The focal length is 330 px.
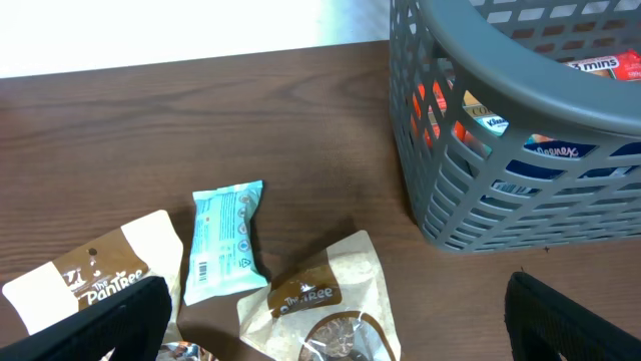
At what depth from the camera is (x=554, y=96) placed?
98 millimetres

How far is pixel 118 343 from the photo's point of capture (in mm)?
77

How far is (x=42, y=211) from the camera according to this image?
413 mm

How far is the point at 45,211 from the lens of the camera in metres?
0.413

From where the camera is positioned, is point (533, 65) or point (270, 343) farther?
point (270, 343)

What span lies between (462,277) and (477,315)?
0.039 meters

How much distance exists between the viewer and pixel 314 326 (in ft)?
0.928

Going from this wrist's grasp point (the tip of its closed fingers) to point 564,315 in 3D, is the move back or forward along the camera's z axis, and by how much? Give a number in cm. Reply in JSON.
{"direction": "back", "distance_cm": 2.8}

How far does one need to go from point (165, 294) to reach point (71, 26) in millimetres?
575

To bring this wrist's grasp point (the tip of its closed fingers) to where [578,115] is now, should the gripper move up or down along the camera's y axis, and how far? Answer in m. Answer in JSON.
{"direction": "up", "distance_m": 0.053}

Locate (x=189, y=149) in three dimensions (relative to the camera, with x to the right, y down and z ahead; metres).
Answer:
(-0.184, -0.043, 0.449)

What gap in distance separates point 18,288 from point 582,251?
569 mm

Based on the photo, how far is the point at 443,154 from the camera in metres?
0.204

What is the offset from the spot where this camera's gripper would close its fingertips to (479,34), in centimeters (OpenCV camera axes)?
(5.6, -8.5, 1.8)

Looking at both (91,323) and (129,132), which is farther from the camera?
(129,132)

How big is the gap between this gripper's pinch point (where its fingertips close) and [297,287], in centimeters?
22.6

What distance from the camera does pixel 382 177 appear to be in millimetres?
408

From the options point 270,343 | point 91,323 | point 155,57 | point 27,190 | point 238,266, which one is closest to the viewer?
point 91,323

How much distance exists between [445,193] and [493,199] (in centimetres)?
3.4

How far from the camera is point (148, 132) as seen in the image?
469 mm

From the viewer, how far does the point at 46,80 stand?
1.777 ft

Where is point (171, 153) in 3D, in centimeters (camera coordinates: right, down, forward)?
(-20.8, -3.8, 44.8)

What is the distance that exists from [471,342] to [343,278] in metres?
0.140

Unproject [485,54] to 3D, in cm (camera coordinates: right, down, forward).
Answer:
(5.5, -4.2, 10.8)

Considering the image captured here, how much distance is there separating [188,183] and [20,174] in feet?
0.805

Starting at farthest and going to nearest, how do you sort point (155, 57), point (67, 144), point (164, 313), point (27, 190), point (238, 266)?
1. point (155, 57)
2. point (67, 144)
3. point (27, 190)
4. point (238, 266)
5. point (164, 313)

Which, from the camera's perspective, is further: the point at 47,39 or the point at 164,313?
the point at 47,39
